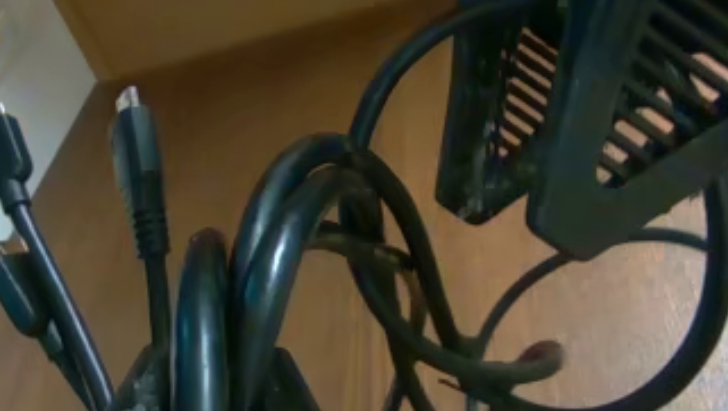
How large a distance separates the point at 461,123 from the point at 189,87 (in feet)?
2.524

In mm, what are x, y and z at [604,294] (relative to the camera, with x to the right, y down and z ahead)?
(152, 55, 522)

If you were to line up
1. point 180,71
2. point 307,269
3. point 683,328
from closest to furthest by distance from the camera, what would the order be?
1. point 683,328
2. point 307,269
3. point 180,71

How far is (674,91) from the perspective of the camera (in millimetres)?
155

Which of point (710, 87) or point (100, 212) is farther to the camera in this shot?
point (100, 212)

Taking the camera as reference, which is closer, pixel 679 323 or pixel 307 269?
pixel 679 323

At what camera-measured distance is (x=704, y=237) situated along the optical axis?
536mm

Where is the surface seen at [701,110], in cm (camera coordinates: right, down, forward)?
(6.5, -1.9, 15.6)

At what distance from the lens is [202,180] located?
0.753 m

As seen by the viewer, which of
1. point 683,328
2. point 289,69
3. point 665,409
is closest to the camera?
point 665,409

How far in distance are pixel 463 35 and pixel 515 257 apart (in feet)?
1.247

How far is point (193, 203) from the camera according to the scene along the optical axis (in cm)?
72.5

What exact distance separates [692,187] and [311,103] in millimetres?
668

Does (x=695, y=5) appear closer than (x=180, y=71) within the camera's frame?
Yes

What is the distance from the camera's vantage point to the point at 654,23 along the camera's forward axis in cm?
15.0

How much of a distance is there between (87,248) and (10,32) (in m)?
0.304

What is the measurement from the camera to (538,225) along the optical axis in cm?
15.4

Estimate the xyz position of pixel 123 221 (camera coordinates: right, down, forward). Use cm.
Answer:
(-24.9, 1.7, 73.7)

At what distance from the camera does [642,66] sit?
152mm

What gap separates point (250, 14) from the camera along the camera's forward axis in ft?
3.123

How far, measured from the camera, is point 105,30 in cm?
97.1

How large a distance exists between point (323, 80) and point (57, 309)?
68.0 centimetres
